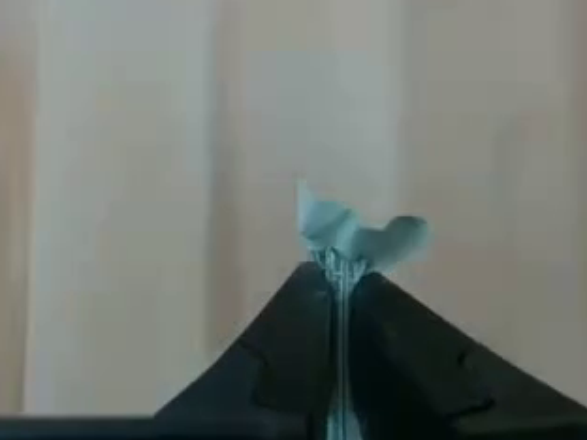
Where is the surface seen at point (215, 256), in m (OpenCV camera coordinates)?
(-0.019, 0.009, 0.151)

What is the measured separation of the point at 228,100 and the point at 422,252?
0.061 metres

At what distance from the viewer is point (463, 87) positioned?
0.153m

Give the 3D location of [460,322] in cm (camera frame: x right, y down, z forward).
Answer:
(4.1, 2.5, 15.3)

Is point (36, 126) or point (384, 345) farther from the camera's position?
point (36, 126)

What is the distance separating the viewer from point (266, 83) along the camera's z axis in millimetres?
152

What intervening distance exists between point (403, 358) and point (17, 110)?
120 millimetres

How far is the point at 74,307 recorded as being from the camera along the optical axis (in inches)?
5.87

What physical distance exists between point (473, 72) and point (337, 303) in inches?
3.49

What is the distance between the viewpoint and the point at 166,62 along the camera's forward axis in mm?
151

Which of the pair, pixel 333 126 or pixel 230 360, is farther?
pixel 333 126

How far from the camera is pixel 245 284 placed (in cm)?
15.1

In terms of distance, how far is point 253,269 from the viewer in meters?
0.151

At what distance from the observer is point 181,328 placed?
15.0 cm

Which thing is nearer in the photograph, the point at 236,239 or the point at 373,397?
the point at 373,397

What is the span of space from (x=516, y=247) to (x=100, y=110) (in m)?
0.109

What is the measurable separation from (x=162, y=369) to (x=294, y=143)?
64mm

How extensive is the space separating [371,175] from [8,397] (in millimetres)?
104

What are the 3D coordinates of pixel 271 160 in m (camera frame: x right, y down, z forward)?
(-0.006, -0.015, 0.152)

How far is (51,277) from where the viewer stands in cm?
14.9

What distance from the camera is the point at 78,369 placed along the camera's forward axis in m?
0.149
